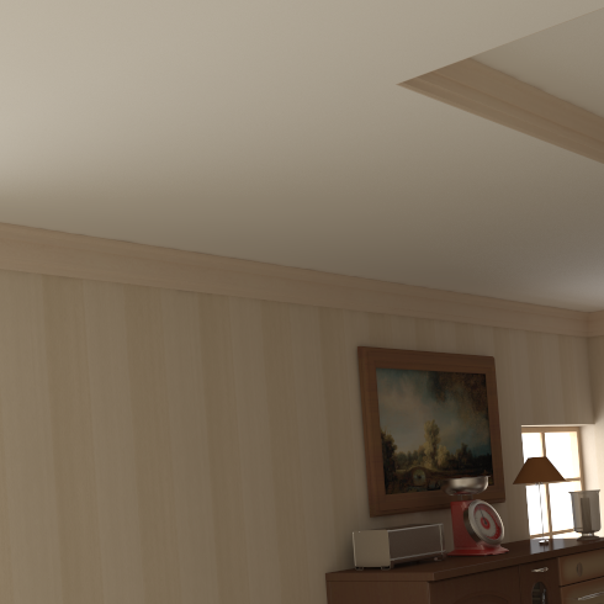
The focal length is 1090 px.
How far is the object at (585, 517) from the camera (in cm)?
496.3
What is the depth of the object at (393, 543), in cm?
425.7
